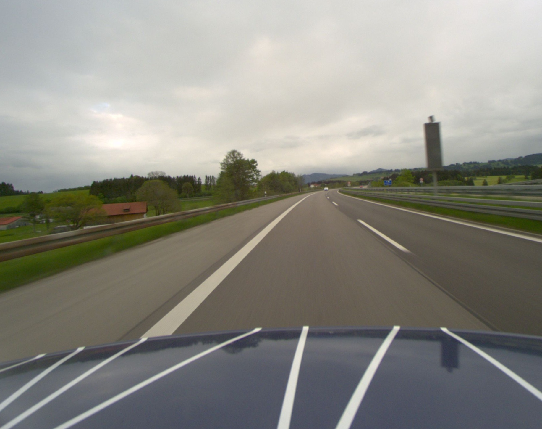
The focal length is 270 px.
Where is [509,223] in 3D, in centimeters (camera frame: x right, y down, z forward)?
(808, 32, 819)

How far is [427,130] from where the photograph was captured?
644 inches

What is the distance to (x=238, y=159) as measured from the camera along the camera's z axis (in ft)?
138

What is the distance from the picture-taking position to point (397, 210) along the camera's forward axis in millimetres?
17727

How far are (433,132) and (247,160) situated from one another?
1245 inches

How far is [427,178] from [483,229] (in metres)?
64.6

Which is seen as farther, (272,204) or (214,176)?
(214,176)

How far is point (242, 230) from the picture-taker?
11411mm

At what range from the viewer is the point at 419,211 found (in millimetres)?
15351

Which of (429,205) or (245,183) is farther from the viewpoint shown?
(245,183)

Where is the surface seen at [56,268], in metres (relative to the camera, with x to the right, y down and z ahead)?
(-4.46, 1.11, 6.49)

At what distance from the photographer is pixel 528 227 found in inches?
289

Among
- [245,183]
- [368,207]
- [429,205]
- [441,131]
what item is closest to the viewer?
[429,205]

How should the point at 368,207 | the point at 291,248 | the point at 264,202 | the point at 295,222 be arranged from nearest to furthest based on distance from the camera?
1. the point at 291,248
2. the point at 295,222
3. the point at 368,207
4. the point at 264,202

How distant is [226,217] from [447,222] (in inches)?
466

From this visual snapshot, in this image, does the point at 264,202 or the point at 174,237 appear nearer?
the point at 174,237

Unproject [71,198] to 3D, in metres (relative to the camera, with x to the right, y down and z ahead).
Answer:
(-55.53, -4.99, 84.32)

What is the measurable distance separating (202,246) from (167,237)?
8.17 ft

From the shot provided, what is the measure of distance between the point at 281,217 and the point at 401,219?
255 inches

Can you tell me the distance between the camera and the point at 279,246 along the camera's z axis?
7.97 m

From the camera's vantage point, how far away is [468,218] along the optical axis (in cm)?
1044

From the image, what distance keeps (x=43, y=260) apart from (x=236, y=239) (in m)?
4.66

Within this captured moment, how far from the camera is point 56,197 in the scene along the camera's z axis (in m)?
85.1
